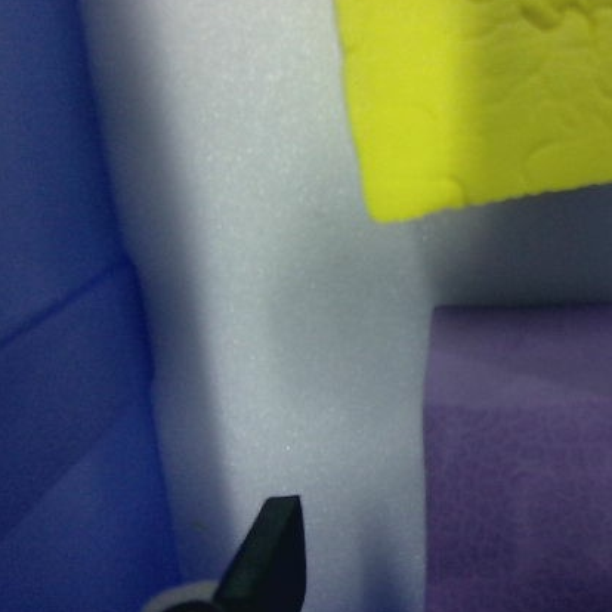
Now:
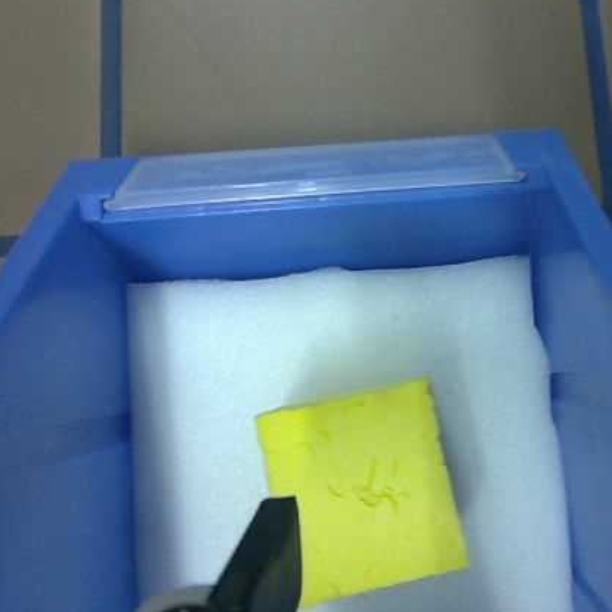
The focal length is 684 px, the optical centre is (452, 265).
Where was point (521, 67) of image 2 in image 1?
out of view
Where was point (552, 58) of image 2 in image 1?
out of view
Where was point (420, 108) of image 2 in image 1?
out of view
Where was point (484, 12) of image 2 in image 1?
out of view
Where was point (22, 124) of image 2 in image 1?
out of view
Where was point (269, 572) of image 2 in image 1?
on the gripper
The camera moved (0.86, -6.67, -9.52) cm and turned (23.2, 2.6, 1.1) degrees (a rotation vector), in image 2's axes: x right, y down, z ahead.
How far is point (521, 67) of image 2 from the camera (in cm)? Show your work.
Same point in image 1: out of view, so can't triangulate
Depth by eye ≈ 31.9 cm
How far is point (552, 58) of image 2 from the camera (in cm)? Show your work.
Same point in image 1: out of view, so can't triangulate
Depth by eye ≈ 32.1 cm
